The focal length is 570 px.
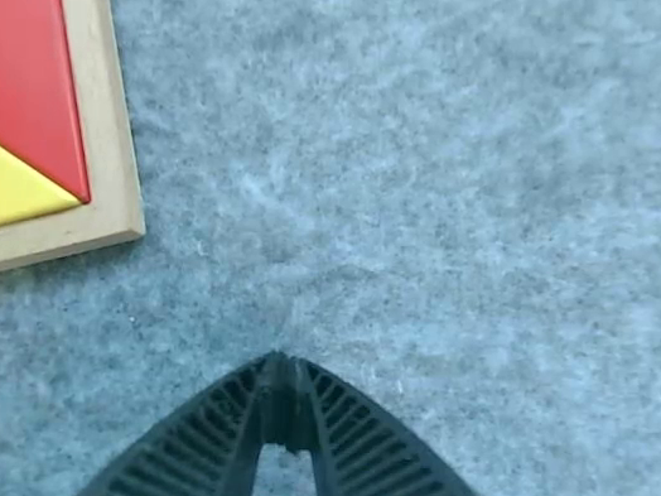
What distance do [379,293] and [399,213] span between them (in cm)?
2.0

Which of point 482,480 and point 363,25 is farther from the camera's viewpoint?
point 363,25

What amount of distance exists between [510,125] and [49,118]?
11.3cm

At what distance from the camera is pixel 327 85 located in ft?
0.48

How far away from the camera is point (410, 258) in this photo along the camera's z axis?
0.445ft

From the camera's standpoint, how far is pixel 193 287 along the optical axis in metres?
0.14

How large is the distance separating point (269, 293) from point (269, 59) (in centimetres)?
6.1

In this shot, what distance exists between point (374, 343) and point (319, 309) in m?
0.01

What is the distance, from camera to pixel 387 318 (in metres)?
0.13

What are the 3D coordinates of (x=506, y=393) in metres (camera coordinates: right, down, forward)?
(0.040, 0.033, 0.128)

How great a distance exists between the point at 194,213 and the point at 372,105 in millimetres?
52

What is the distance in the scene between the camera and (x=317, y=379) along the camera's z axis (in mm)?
116

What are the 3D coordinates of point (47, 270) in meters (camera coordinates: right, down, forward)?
(-0.073, 0.006, 0.147)

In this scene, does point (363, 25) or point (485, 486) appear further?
point (363, 25)

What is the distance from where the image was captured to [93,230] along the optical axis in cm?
13.7

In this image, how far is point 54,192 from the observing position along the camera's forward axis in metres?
0.14

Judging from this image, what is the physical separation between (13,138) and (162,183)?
0.04 meters

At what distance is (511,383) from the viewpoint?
129 millimetres

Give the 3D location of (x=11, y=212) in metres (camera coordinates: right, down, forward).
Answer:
(-0.078, -0.009, 0.139)

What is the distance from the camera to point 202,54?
0.15 m
